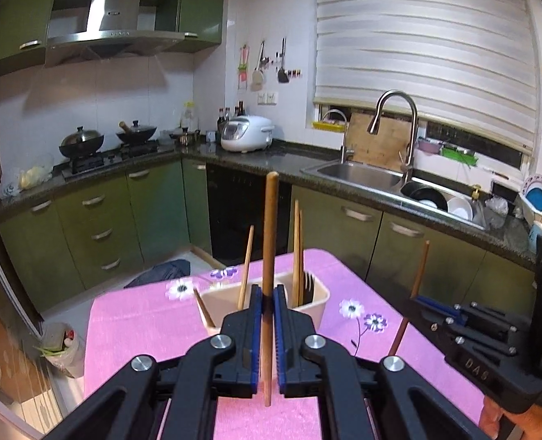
how far away is the surface at 239,166 from the camera in this shot
Options: 1.82 meters | 1.24 meters
1.24 meters
how much behind the surface at 383,340 is the surface at 254,179
Options: 1.76 meters | 0.82 meters | 3.79 meters
0.82 meters
For the log: distance between the surface at 233,156 and the surface at 254,179?
Options: 0.43 meters | 0.11 meters | 0.17 meters | 0.27 meters
0.27 meters
Which of the two, the surface at 91,65 or the surface at 206,127, is further from the camera?
Options: the surface at 91,65 | the surface at 206,127
the surface at 206,127
If I'm looking through this camera, how far away is the surface at 233,156?
Options: 1.39 meters | 1.95 meters
1.39 meters
Check whether the distance from the camera to the surface at 97,177 is below 3 meters.
Options: Yes | No
Yes
Now find how far the surface at 97,177 is from the surface at 239,166.
Options: 3.16 meters | 0.42 meters | 1.61 meters | 0.82 meters
0.82 meters
